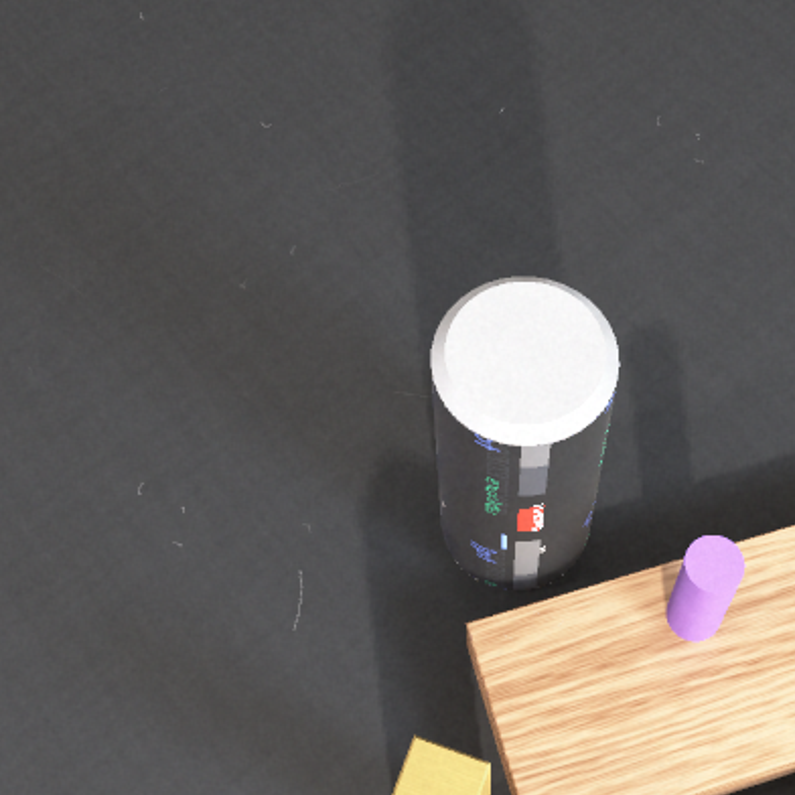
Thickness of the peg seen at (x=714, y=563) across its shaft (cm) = 2
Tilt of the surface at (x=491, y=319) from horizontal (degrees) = 0
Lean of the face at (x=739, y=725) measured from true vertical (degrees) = 90
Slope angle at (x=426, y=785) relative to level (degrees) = 0
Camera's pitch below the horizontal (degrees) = 64
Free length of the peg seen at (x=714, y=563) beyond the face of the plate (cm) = 5
